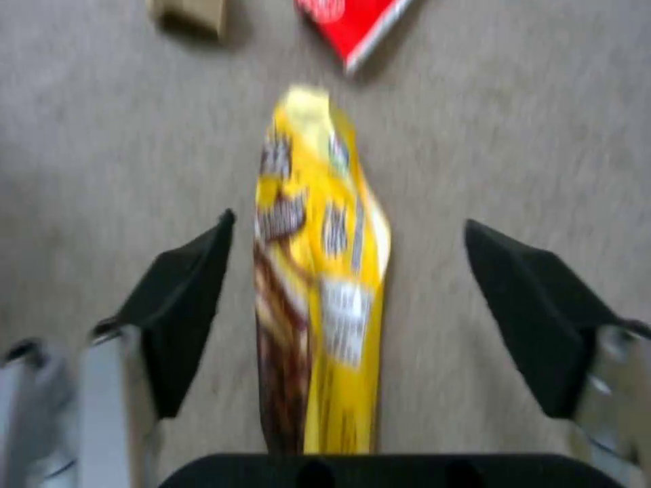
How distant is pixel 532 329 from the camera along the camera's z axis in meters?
0.093

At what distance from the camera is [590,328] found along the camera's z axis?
80 mm

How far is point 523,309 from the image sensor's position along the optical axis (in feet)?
0.320
